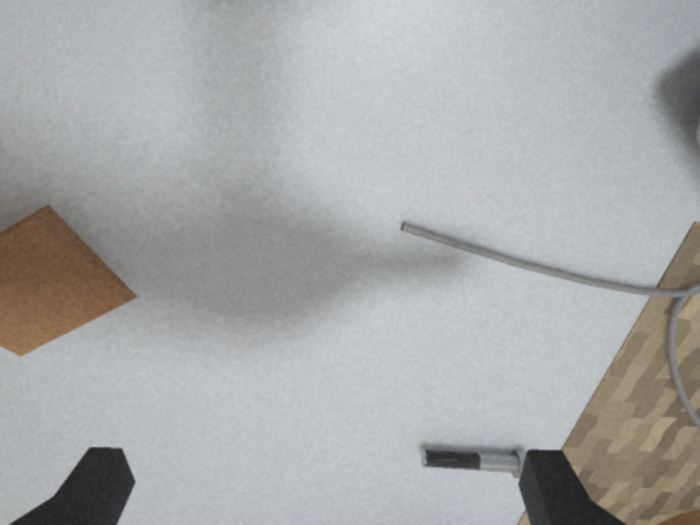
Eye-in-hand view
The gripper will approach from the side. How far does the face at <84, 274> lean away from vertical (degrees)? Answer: 76°
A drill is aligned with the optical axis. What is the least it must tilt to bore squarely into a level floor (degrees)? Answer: 32°
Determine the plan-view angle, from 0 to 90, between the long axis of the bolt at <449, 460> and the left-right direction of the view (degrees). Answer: 8°
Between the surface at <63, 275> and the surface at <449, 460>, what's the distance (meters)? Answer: 0.219 m
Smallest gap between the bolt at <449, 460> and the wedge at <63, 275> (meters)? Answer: 0.175 m
